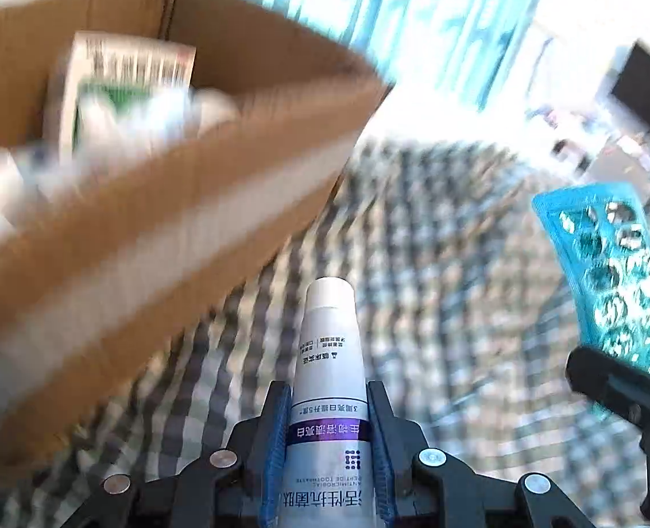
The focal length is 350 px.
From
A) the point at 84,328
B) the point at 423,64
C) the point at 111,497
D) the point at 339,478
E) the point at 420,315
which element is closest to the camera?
the point at 111,497

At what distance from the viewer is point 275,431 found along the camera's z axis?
8.6cm

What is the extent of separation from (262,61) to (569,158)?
163.4 cm

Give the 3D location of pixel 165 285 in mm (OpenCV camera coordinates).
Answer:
(-69, 8, 141)

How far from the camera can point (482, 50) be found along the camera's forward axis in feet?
5.072

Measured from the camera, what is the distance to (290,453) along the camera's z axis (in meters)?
0.090

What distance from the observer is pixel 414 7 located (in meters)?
1.563

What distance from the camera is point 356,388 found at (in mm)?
105

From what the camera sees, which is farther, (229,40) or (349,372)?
(229,40)

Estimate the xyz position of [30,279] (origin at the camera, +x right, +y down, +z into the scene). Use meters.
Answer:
(-0.078, 0.002, 0.069)

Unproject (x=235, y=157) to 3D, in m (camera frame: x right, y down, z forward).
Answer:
(-0.033, -0.040, 0.124)

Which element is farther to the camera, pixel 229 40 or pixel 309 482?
pixel 229 40

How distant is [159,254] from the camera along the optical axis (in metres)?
0.122

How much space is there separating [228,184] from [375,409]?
0.320ft

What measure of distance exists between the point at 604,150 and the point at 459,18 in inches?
40.16

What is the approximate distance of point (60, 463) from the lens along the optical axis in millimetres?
123

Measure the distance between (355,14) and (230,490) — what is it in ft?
7.098

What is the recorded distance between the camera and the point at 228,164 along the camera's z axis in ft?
0.406

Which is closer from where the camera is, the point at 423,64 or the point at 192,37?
the point at 192,37

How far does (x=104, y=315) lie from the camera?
4.43 inches

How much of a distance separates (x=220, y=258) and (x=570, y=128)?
1.812 metres

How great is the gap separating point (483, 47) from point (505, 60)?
5.40 inches

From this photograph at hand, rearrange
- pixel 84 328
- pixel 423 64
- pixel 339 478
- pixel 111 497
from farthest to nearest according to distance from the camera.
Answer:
pixel 423 64
pixel 84 328
pixel 339 478
pixel 111 497
